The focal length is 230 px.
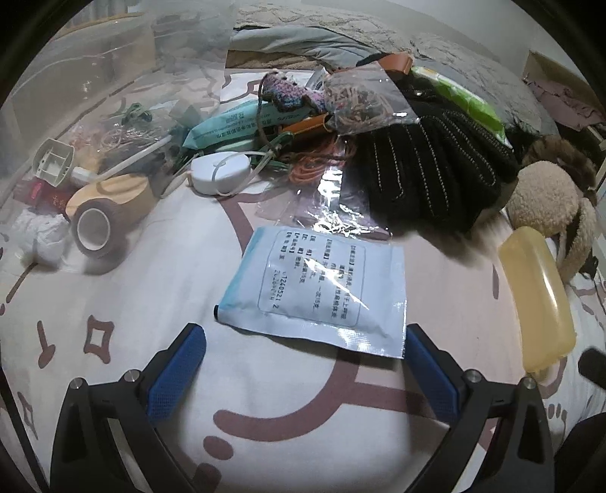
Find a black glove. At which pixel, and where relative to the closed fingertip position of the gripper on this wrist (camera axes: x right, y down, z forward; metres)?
[428, 178], offset (0.088, -0.091, 0.006)

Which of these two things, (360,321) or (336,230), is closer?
(360,321)

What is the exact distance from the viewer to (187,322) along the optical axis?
107mm

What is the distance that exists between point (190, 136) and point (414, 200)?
0.693 ft

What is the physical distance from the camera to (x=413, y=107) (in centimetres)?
15.3

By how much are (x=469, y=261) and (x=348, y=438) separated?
14.7cm

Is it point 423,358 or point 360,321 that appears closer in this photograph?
point 423,358

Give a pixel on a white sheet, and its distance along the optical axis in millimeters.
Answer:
(113, 303), 105 millimeters

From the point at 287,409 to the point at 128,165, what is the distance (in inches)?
7.69

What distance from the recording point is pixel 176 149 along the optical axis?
18.5 cm

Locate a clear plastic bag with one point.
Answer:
(94, 113)

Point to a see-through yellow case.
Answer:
[537,296]

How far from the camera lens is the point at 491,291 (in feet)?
0.425

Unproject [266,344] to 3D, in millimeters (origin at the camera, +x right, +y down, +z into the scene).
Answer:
(-16, 40, 106)

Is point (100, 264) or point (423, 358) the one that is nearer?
point (423, 358)

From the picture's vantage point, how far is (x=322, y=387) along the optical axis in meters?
0.096

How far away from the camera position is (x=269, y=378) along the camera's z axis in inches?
3.80

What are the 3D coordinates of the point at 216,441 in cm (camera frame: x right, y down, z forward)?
(-3.7, 8.0, 7.5)

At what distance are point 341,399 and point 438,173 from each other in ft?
0.493

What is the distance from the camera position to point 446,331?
0.368 ft

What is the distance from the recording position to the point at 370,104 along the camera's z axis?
0.494 feet
